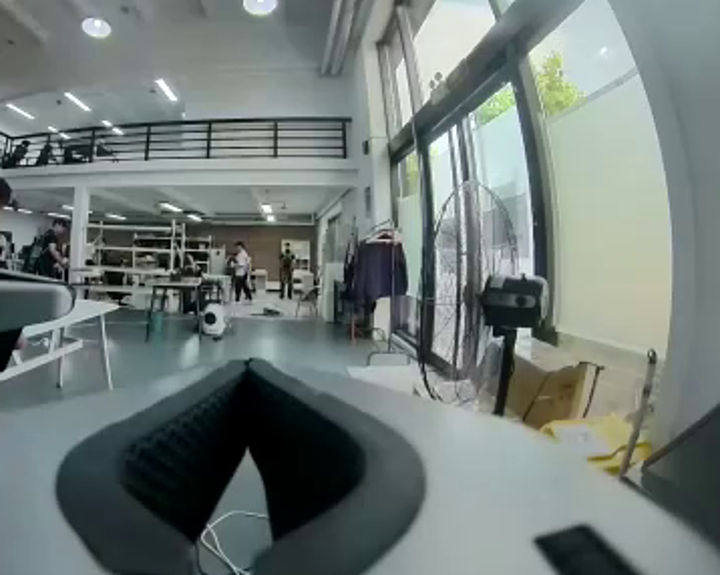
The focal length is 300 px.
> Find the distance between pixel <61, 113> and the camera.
approximately 3.51 m
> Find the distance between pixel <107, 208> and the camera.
approximately 4.34 m
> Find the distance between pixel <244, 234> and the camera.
approximately 5.82 m
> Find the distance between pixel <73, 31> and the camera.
approximately 2.49 m
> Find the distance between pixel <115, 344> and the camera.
approximately 2.69 m
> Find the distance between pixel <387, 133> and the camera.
approximately 4.10 m
